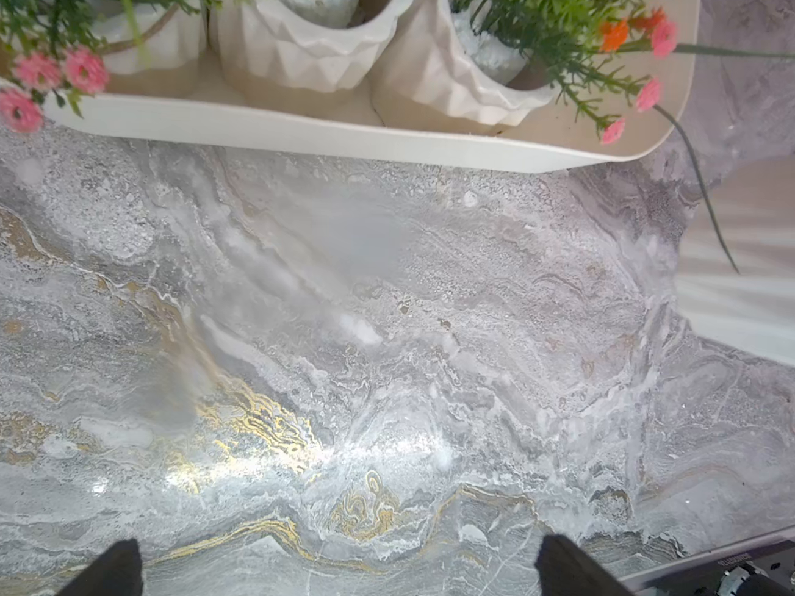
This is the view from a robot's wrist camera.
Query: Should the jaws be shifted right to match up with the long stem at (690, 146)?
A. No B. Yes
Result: B. Yes
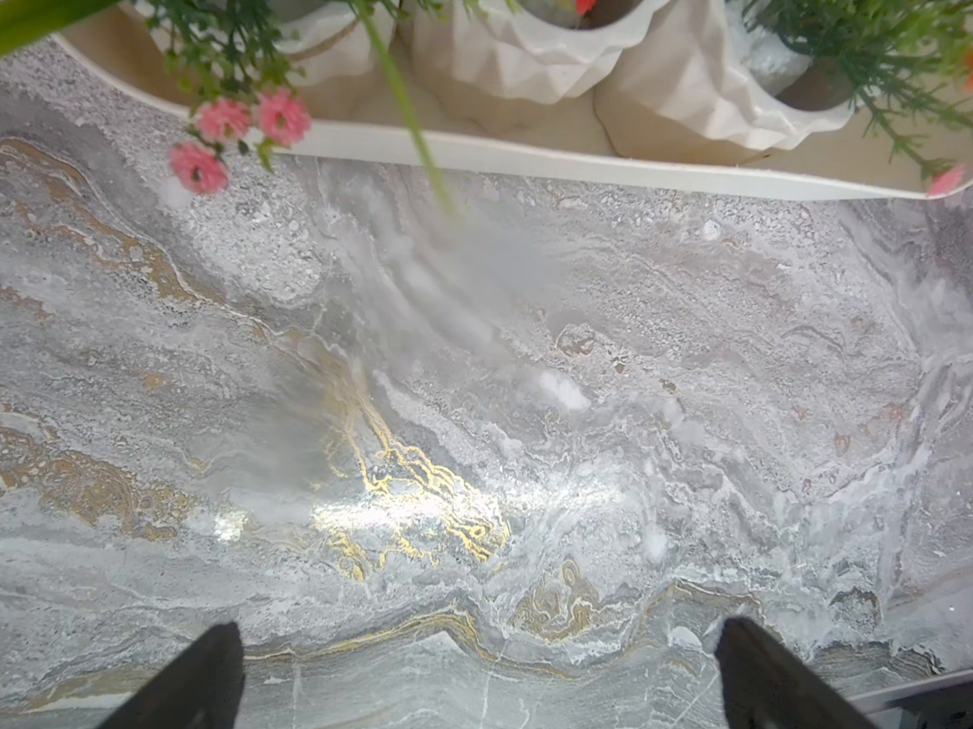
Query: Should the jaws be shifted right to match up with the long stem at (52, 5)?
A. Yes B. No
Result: B. No
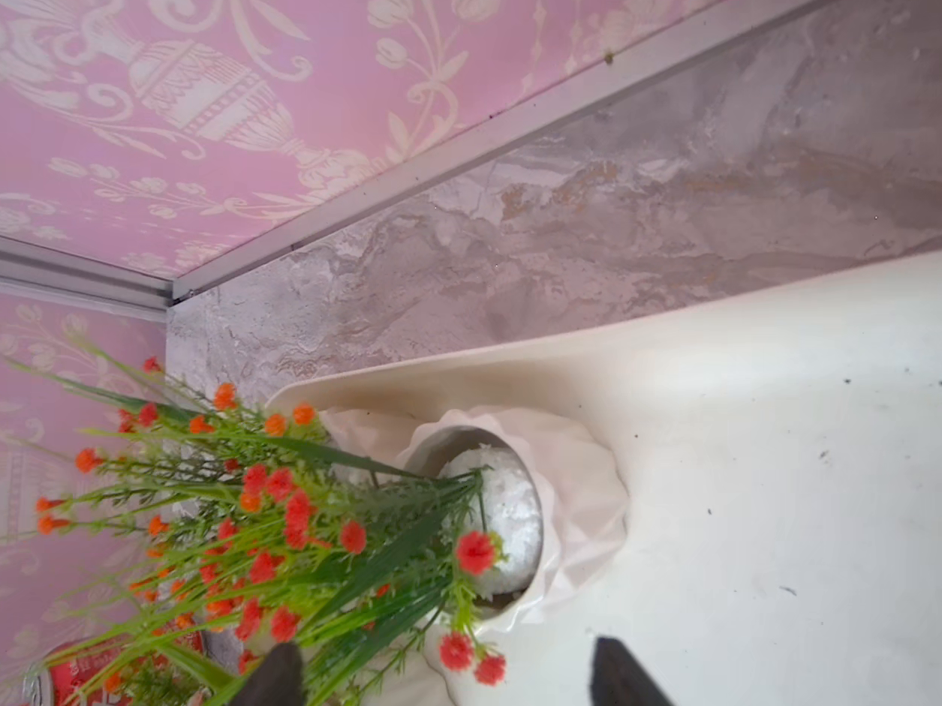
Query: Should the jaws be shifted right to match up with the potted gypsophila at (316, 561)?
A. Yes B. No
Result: B. No
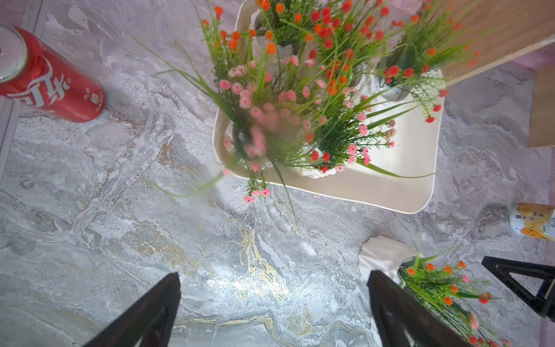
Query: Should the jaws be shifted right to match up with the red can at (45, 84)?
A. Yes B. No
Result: B. No
